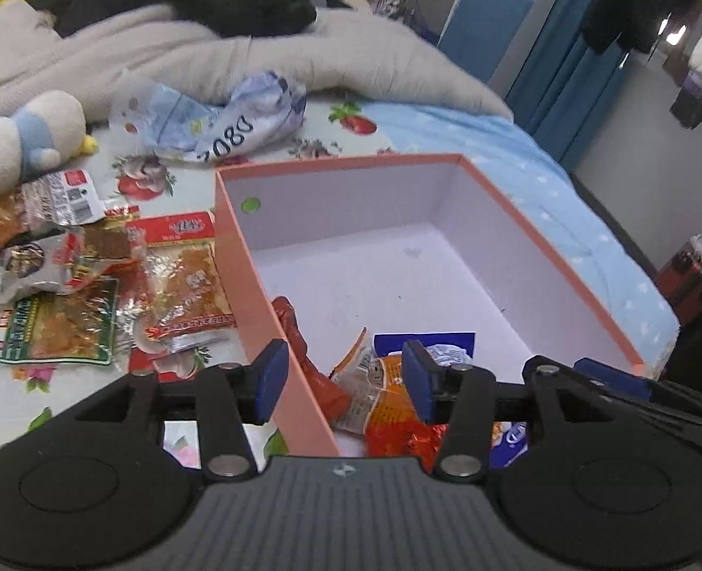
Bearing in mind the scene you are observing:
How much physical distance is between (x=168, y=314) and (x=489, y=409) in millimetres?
344

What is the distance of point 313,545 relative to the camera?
0.045 meters

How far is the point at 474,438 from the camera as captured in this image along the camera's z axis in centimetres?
7.1

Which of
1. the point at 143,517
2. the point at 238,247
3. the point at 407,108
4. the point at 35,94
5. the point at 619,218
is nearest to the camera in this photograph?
the point at 143,517

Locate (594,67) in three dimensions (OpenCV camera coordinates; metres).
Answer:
(1.396, -1.205, 1.652)

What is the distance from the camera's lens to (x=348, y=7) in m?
1.209

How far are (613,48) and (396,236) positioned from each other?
1977 mm

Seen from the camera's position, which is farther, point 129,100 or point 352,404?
point 129,100

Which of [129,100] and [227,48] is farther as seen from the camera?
[227,48]

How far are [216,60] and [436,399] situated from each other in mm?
671

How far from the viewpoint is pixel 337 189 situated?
0.423 m

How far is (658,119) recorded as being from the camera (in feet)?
5.002

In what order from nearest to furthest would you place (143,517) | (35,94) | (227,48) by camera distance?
(143,517) → (35,94) → (227,48)

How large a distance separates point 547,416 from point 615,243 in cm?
84.1

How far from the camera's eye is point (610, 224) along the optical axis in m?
2.014

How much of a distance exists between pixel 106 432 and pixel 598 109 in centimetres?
249.1

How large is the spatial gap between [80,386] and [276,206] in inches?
10.58

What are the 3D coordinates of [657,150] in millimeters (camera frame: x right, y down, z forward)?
(1726, -714, 1606)

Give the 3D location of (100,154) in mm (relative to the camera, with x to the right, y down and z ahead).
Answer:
(-361, -181, 457)

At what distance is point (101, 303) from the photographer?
1.085 feet

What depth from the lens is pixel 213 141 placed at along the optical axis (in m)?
0.485

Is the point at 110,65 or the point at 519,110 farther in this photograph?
the point at 519,110

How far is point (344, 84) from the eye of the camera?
697 mm
